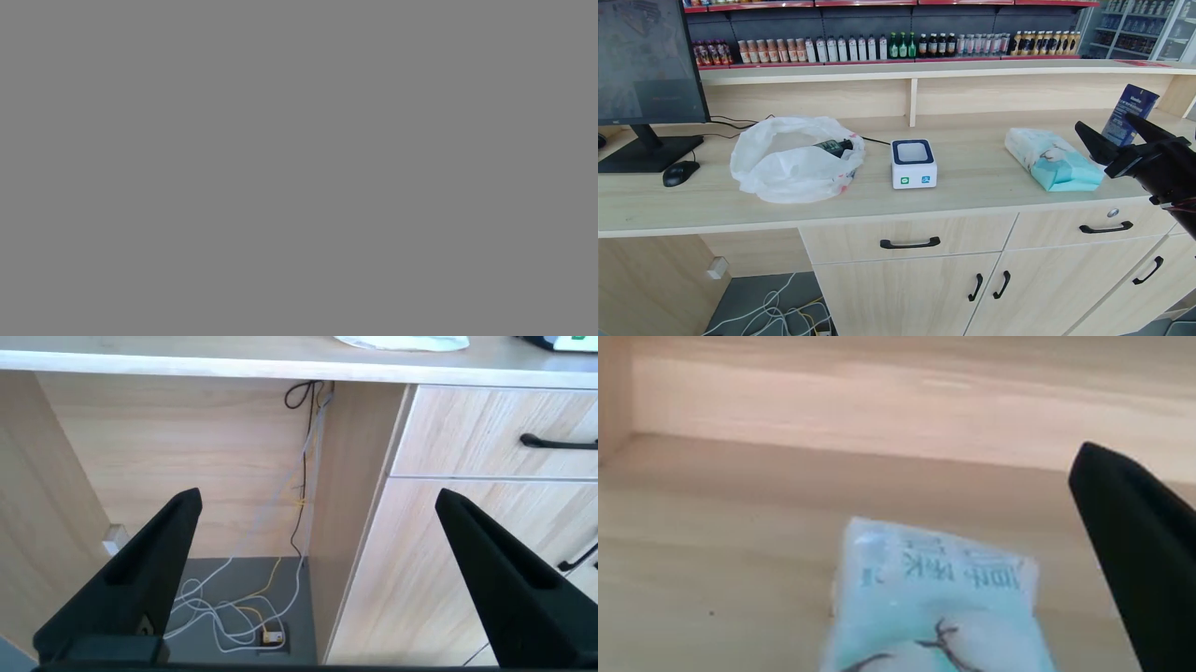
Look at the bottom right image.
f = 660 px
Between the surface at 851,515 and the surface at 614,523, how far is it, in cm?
Roughly 19.0 cm.
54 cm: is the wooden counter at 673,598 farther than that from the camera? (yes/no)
No
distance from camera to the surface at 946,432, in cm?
I'd estimate 64.6 cm.
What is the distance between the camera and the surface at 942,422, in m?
0.643 m.
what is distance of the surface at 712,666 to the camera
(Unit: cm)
It's about 37.5 cm away.
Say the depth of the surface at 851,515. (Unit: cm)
Its depth is about 54.3 cm.
